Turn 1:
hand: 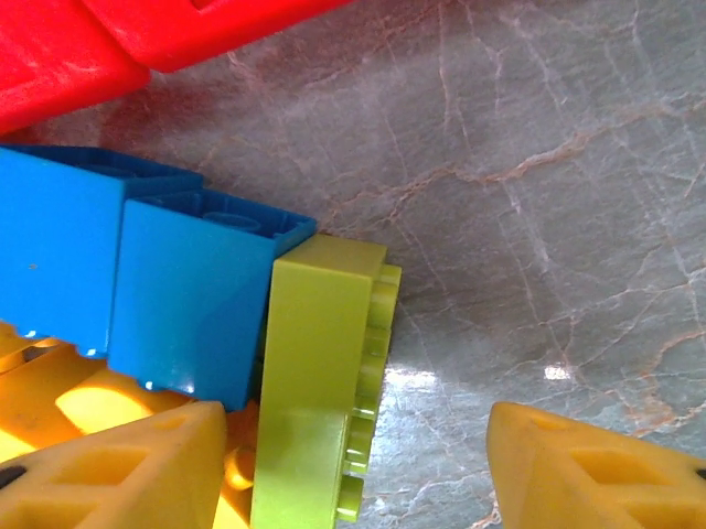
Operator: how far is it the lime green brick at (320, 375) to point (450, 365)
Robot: 4.3 centimeters
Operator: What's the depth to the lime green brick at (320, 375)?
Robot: 8.4 centimeters
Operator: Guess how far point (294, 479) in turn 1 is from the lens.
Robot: 9.1 centimeters
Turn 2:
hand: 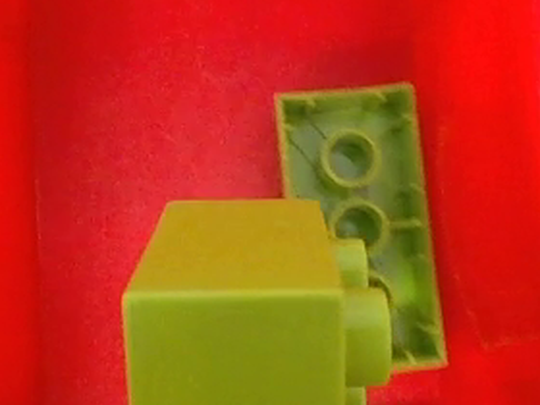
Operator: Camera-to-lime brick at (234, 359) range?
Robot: 6.3 centimeters
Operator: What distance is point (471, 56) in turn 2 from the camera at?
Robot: 15.0 centimeters
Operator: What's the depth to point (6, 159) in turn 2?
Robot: 16.9 centimeters
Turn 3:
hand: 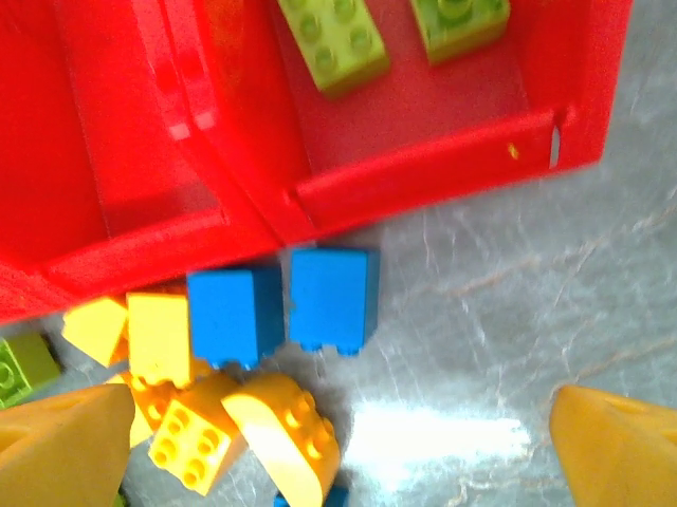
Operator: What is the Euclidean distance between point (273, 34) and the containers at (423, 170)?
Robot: 10.4 centimeters
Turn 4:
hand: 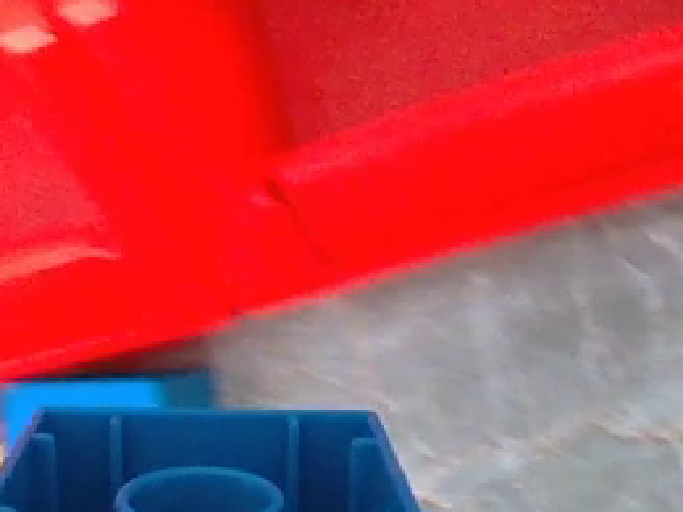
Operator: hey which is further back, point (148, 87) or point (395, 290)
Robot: Point (395, 290)
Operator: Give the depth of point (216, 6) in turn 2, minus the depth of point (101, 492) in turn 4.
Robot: 11.0 centimeters
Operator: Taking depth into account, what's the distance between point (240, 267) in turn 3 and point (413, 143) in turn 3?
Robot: 9.4 centimeters
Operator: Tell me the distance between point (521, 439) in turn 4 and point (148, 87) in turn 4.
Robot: 9.9 centimeters
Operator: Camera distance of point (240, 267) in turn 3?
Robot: 18.4 centimeters
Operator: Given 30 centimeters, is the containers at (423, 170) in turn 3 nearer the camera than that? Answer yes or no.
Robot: Yes
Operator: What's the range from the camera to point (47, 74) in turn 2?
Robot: 19.2 centimeters
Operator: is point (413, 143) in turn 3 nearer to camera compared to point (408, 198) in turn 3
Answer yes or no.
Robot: No
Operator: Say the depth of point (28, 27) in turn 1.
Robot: 6.9 centimeters
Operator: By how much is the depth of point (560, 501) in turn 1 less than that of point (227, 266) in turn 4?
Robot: 10.0 centimeters
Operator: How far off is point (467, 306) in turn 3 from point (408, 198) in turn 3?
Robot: 6.3 centimeters
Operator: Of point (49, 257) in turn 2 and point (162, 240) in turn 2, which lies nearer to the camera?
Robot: Point (162, 240) in turn 2
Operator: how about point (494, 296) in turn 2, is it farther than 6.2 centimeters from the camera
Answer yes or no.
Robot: Yes
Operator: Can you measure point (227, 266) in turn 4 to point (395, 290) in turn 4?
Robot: 4.7 centimeters
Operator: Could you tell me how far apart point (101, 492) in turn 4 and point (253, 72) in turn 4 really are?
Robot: 11.3 centimeters
